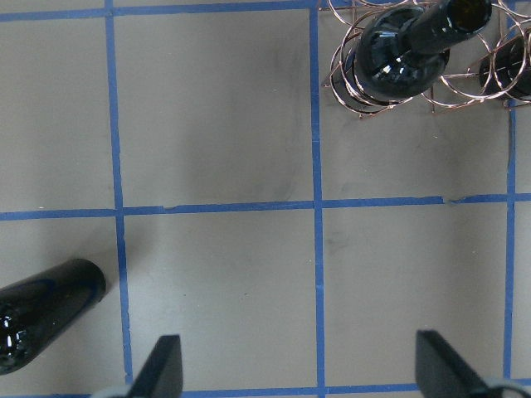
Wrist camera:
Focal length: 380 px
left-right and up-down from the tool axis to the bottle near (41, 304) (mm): 221 left, 57 down
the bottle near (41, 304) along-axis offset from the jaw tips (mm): 189
